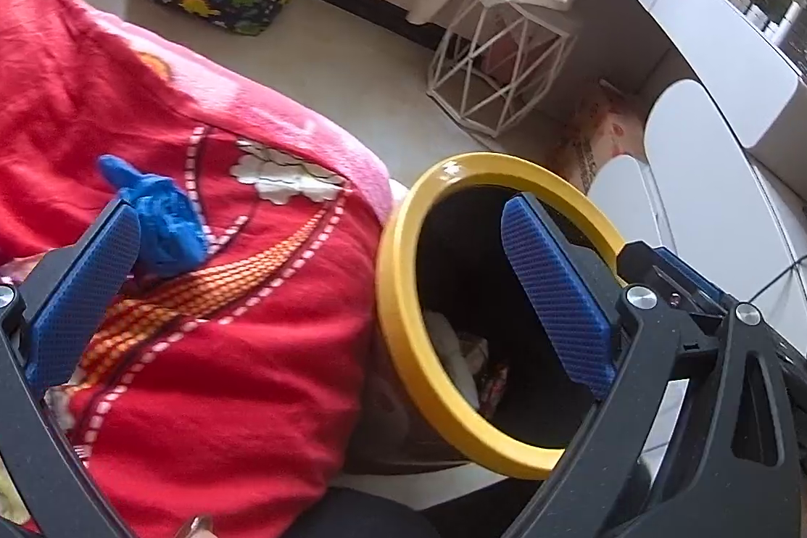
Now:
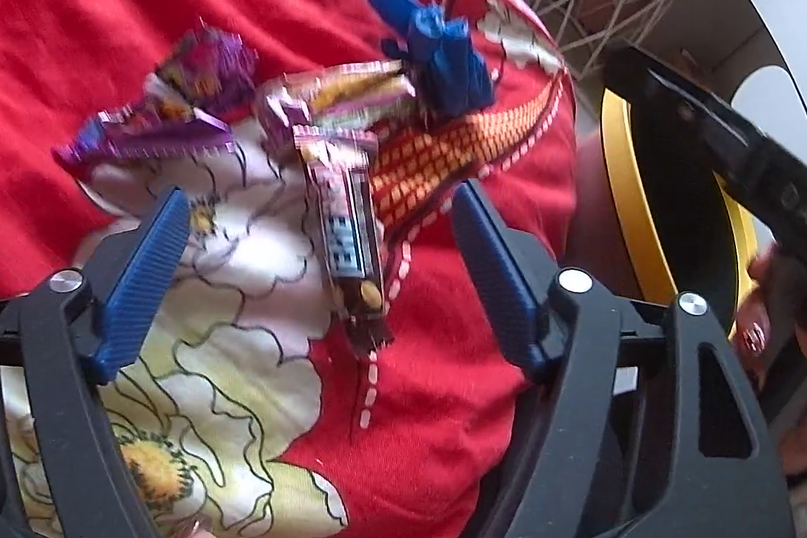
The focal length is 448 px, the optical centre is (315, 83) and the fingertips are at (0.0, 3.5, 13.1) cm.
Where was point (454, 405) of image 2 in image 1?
[165, 516]
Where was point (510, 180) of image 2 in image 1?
[227, 330]
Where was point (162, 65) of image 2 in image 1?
out of view
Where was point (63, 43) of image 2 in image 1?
out of view
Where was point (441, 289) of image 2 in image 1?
[143, 425]
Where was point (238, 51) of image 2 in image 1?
out of view
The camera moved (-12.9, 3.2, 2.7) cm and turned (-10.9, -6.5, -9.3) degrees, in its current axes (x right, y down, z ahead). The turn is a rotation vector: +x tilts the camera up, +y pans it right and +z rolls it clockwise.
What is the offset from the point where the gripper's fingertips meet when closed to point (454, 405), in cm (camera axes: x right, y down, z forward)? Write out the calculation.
Match in image 1: (165, 516)
Lens distortion: too large to triangulate
Depth by eye ~ 12.6 cm
Right of the camera ~ 5.1 cm
Down from the camera ~ 11.8 cm
From the fingertips = (right, down, depth) - fingertips = (5.1, 11.8, 12.6) - (0.0, 3.5, 13.1) = (5.1, 8.3, -0.5) cm
Between the fingers? no
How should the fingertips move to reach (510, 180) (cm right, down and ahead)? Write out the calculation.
Match in image 1: (227, 330)
Lens distortion: too large to triangulate
Depth by eye ~ 19.5 cm
Right of the camera ~ 9.3 cm
Down from the camera ~ 4.7 cm
From the fingertips = (right, down, depth) - fingertips = (9.3, 4.7, 19.5) - (0.0, 3.5, 13.1) = (9.3, 1.2, 6.4) cm
Between the fingers? no
